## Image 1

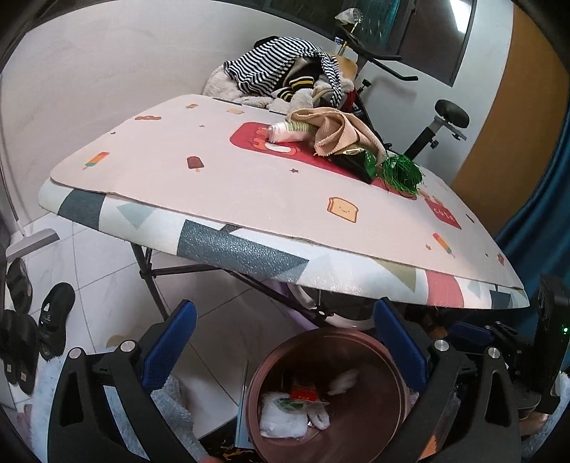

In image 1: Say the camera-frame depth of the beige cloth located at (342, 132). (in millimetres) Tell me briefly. Looks like 328 millimetres.
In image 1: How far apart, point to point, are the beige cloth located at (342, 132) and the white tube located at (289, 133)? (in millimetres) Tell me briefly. Looks like 95 millimetres.
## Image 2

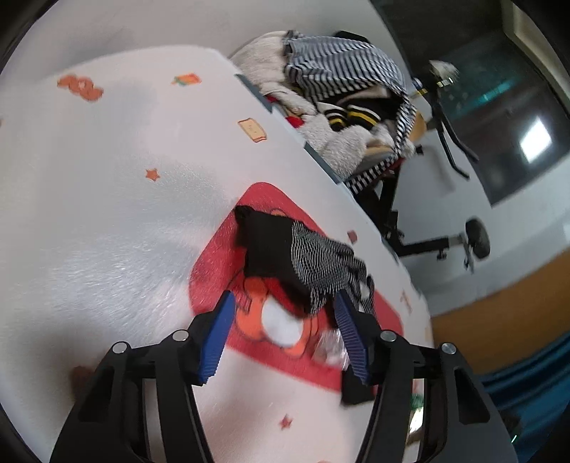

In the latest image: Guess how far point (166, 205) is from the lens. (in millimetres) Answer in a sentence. I'd say 142 millimetres.
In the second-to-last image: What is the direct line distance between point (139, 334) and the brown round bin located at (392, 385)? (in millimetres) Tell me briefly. Around 646 millimetres.
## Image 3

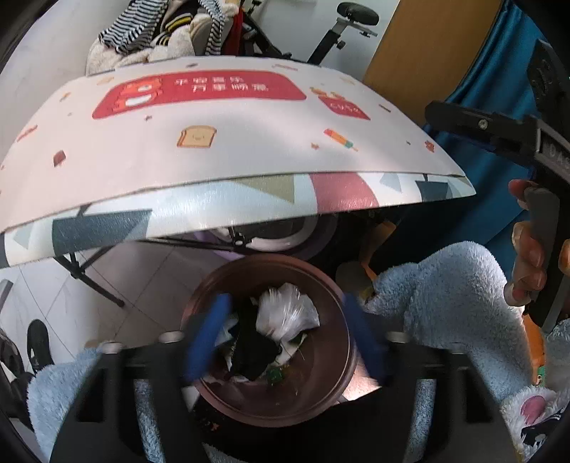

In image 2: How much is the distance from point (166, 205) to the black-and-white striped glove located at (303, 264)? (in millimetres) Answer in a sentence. The distance is about 120 millimetres.
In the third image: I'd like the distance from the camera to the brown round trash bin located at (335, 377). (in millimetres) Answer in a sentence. That's 285 millimetres.
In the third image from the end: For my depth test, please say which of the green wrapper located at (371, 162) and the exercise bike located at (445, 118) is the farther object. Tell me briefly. Probably the exercise bike.
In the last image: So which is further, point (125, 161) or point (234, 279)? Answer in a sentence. My answer is point (234, 279).
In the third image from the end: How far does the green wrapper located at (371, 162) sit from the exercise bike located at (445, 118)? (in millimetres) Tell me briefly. About 892 millimetres, straight-line.
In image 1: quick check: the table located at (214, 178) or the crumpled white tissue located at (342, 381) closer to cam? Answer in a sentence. The nearer one is the table.
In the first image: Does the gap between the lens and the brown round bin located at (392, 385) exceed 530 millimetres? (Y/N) N
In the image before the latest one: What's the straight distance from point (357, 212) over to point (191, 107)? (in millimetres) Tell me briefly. Looks like 342 millimetres.
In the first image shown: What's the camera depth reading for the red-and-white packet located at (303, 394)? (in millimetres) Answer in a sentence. The depth is 376 millimetres.
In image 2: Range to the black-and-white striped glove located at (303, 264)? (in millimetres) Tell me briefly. 185 millimetres from the camera.
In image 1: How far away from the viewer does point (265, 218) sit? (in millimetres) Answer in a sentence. The depth is 218 millimetres.
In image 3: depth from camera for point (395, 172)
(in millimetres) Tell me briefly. Roughly 272 millimetres from the viewpoint.
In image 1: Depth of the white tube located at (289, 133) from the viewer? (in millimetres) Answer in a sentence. The white tube located at (289, 133) sits about 361 millimetres away.
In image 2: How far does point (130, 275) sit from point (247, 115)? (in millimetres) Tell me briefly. Roughly 256 millimetres.
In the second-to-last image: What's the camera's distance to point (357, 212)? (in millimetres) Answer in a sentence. That's 413 millimetres.
